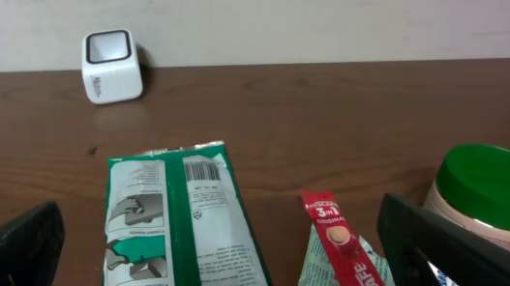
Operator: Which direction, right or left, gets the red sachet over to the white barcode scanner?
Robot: Left.
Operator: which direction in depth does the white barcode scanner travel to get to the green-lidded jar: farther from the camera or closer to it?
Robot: Closer.
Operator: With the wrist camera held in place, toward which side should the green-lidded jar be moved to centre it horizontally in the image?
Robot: Left.
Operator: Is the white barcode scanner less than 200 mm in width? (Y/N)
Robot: Y.
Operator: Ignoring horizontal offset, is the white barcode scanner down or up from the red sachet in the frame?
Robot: Up.
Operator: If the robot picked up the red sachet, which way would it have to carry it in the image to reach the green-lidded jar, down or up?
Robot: Up.
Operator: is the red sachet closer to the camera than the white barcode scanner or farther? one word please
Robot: Closer.
